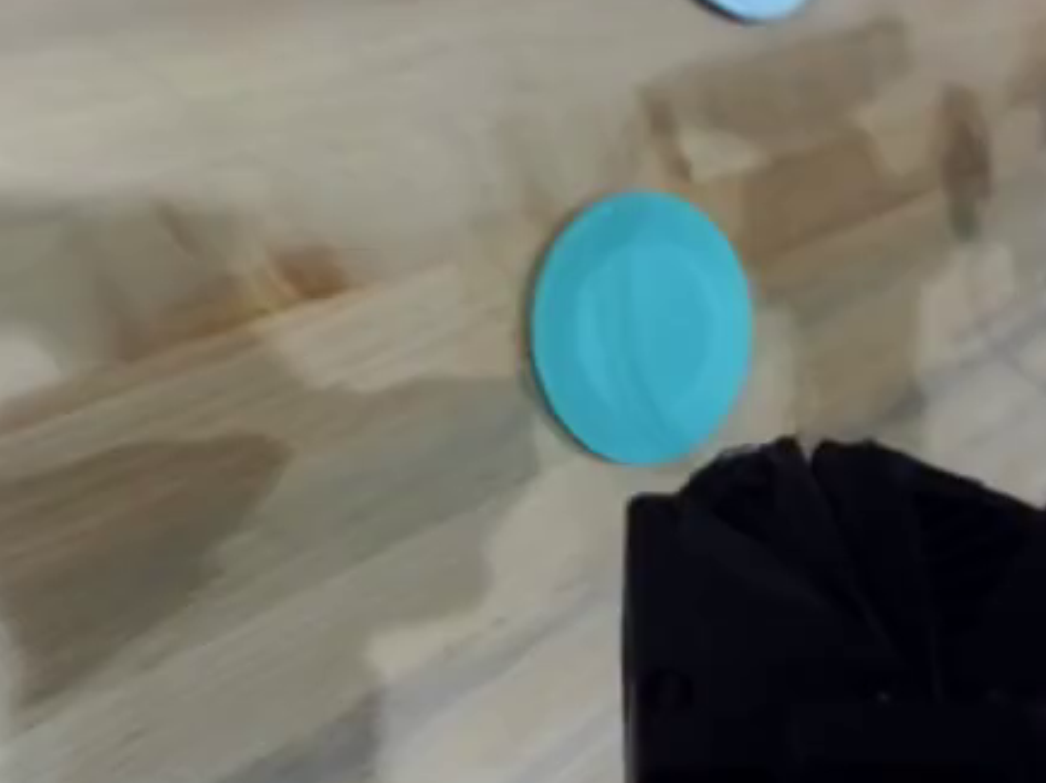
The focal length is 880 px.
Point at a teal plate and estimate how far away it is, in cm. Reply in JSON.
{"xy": [642, 326], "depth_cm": 37.2}
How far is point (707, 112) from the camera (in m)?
0.393
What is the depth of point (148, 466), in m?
0.269
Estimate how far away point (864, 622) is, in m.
0.134
